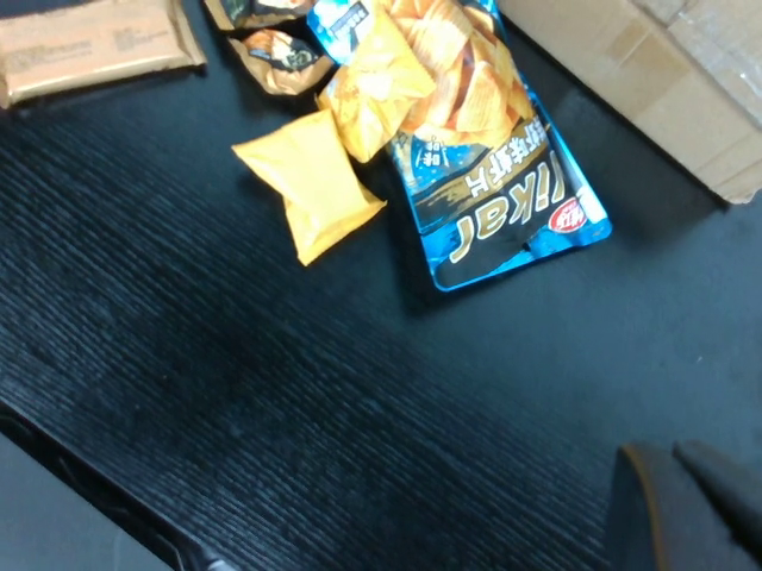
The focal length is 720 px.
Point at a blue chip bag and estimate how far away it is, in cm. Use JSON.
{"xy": [501, 196], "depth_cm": 47.3}
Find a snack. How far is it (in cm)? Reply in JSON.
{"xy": [326, 201], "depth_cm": 47.8}
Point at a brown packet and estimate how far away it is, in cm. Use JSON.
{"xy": [97, 42], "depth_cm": 48.4}
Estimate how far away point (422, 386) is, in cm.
48.7
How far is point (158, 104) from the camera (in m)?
0.49
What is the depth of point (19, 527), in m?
0.42
